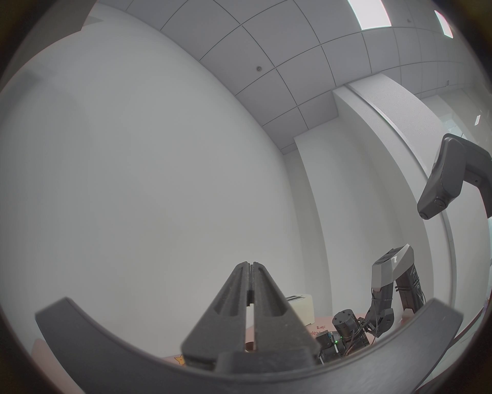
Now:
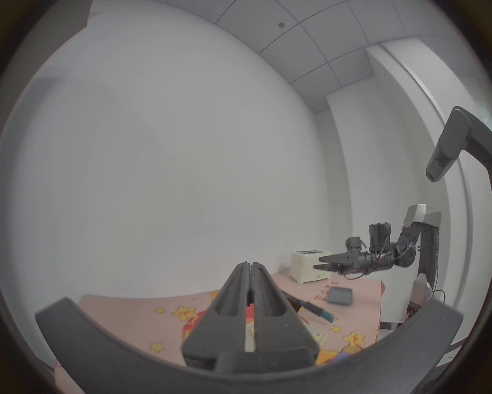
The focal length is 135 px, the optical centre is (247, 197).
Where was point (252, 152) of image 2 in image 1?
[221, 193]
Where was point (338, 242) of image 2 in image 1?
[315, 279]
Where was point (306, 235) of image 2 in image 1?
[282, 277]
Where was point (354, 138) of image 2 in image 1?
[321, 176]
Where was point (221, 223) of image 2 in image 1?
[185, 274]
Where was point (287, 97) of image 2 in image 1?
[258, 139]
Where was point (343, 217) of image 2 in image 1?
[317, 253]
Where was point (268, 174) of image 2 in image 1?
[238, 217]
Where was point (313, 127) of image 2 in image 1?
[282, 167]
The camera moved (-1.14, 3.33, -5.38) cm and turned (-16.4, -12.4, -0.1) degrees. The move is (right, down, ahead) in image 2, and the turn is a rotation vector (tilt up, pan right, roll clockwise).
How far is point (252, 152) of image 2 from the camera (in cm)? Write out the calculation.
Match in image 1: (221, 193)
Lens distortion: small
Corrected for the turn = (221, 193) rotated by (16.4, 12.4, 0.1) degrees = (250, 153)
Parallax in x = 250 − 252 = -2 px, too small to triangulate
Depth ≈ 75.9 cm
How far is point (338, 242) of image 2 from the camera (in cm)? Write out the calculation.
Match in image 1: (315, 279)
Lens distortion: too large to triangulate
Depth ≈ 142.9 cm
